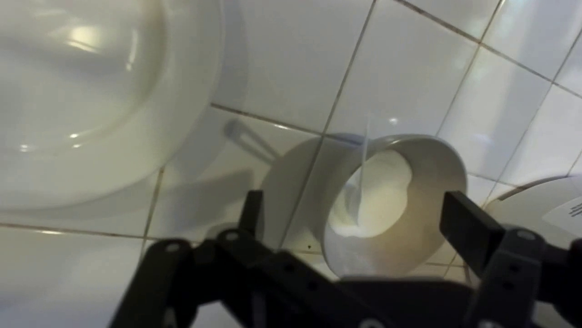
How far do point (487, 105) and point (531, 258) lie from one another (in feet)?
0.875

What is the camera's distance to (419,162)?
292mm

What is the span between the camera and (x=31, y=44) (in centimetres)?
17.9

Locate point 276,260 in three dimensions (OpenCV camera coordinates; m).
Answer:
(-0.005, 0.027, 0.095)

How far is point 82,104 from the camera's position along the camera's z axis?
19.7 centimetres

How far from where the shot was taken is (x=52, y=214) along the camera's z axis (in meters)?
0.225

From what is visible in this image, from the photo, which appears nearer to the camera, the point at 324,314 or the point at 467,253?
the point at 324,314

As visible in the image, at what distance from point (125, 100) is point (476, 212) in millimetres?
197

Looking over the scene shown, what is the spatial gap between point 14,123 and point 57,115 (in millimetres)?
22

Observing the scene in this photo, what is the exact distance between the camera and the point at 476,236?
132mm

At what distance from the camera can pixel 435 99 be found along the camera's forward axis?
297 millimetres

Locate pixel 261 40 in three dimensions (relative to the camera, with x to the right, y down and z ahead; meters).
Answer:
(-0.021, -0.084, 0.225)

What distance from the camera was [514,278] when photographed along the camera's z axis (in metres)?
0.088

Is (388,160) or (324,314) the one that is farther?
(388,160)

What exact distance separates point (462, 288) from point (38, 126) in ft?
0.742

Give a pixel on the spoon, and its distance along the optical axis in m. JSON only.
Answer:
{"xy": [365, 151], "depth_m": 0.260}

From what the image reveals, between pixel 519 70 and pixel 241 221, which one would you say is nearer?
pixel 241 221

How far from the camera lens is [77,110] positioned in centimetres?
19.8
